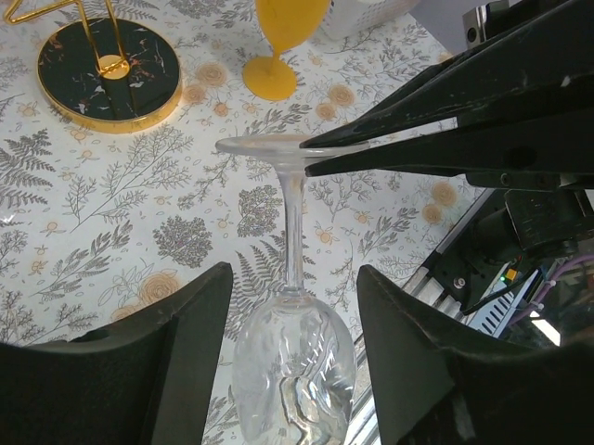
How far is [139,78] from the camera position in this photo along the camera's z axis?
0.422 m

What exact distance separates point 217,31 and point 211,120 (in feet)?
0.492

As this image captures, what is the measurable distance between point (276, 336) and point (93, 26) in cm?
45.4

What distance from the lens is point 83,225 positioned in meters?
0.370

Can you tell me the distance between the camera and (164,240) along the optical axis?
1.269 ft

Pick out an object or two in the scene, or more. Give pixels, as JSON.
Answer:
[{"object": "clear wine glass", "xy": [292, 371]}]

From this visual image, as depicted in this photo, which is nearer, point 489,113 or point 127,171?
point 489,113

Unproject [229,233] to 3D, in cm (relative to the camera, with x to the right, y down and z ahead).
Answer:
(-7.8, 0.6, 40.8)

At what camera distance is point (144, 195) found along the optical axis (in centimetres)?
39.7

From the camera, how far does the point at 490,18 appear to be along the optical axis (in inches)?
5.93

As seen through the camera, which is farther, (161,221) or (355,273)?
(355,273)

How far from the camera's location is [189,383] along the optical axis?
0.311 ft

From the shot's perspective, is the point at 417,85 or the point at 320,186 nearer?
the point at 417,85

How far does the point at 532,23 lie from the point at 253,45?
0.474m

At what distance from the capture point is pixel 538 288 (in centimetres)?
49.5

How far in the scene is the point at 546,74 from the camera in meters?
0.101

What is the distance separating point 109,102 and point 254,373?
0.364 m

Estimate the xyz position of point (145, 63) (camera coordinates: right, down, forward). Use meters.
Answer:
(-0.185, -0.197, 0.431)
